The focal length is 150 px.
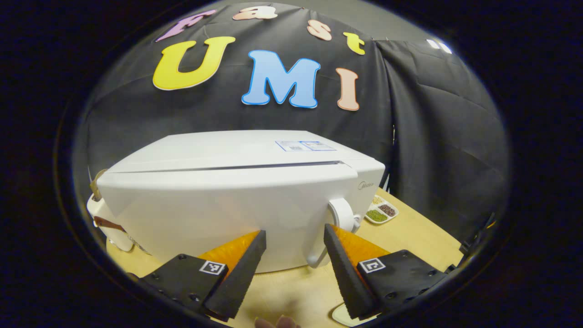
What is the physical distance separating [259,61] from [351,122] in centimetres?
63.1

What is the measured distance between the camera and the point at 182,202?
0.101 metres

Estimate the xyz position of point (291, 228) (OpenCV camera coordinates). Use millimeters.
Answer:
(0, 82, 155)

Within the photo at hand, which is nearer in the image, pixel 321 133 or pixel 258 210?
pixel 258 210

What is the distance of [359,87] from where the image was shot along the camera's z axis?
0.709 meters

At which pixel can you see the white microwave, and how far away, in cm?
[237,182], 11.5 cm

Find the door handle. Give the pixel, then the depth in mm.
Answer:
(339,218), 138 mm

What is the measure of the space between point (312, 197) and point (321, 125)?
0.661 meters

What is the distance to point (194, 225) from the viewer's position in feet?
0.371

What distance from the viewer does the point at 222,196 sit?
0.112 m

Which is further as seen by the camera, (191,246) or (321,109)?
(321,109)

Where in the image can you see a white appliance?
(102, 214)

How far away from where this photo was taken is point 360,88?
717 millimetres

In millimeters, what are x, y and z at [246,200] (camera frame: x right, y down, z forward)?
(-40, 34, 121)

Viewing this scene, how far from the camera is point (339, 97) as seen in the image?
0.691 m

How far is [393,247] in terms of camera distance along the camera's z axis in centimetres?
27.0

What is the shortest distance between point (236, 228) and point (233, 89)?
1.909ft

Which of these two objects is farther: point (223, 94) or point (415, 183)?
point (415, 183)

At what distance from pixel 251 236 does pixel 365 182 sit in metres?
0.160

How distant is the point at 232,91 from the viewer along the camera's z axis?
18.92 inches
